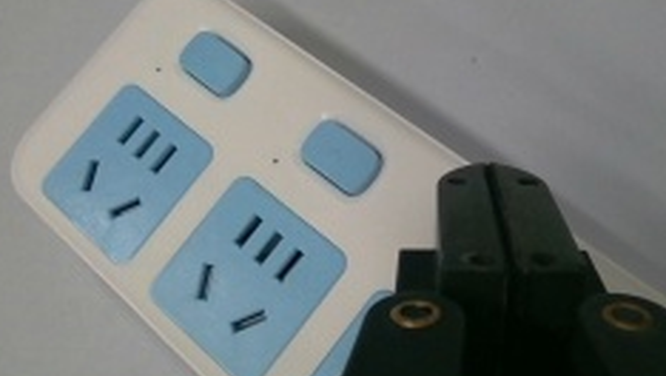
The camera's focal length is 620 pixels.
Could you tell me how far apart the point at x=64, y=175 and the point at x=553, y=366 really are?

5.1in

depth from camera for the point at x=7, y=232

7.8in

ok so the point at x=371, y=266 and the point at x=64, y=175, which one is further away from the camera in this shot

The point at x=64, y=175

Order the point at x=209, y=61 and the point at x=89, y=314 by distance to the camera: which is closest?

The point at x=209, y=61

